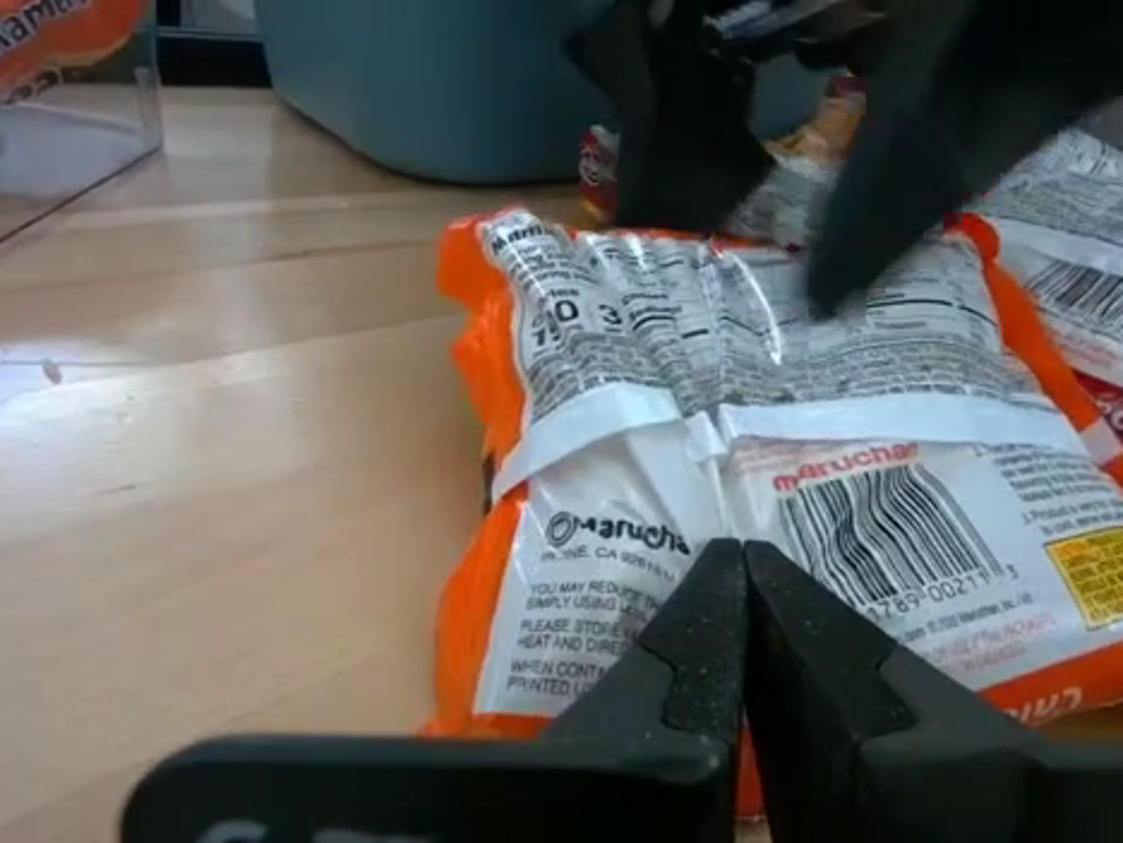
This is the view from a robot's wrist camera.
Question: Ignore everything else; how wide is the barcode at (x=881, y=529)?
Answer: Around 0.8 inches

